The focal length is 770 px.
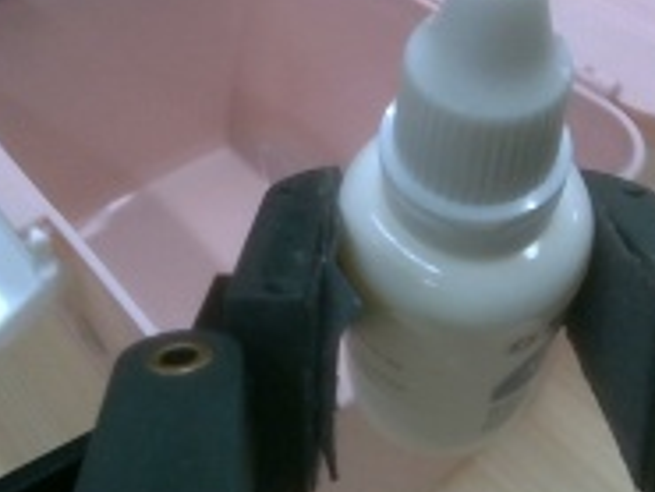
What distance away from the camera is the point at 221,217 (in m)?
0.377

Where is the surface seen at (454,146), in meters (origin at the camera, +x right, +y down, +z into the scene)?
(0.012, -0.009, 0.071)

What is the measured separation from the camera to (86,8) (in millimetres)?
312

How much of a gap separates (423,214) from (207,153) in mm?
337

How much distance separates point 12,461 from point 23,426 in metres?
0.014

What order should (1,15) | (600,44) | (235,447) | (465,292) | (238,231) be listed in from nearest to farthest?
1. (235,447)
2. (465,292)
3. (1,15)
4. (600,44)
5. (238,231)

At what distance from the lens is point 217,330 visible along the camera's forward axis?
7.4 centimetres

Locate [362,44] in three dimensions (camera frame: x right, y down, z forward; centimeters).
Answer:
(1.5, -8.5, 31.9)

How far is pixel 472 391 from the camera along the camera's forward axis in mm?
94

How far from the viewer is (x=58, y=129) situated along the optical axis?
0.337 meters

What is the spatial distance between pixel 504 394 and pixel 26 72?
0.889 ft

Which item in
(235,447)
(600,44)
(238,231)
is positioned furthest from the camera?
(238,231)

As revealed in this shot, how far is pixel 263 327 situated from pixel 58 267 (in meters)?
0.154

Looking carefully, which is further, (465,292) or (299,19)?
(299,19)

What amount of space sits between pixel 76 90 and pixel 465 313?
0.947 ft

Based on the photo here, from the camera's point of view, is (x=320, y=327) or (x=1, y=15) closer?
(x=320, y=327)

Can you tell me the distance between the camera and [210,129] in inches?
15.62

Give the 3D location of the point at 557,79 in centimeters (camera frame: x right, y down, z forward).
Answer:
(2.2, -1.6, 7.0)

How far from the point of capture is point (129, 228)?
37.2 centimetres

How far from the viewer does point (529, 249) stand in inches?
3.15

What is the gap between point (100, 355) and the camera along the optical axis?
0.299 meters
